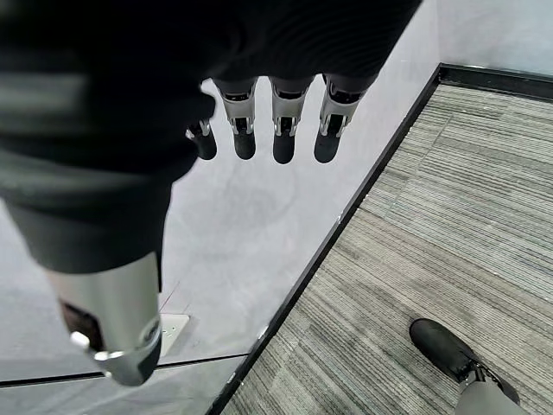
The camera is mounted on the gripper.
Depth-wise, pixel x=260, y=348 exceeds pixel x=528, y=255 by 209 millimeters.
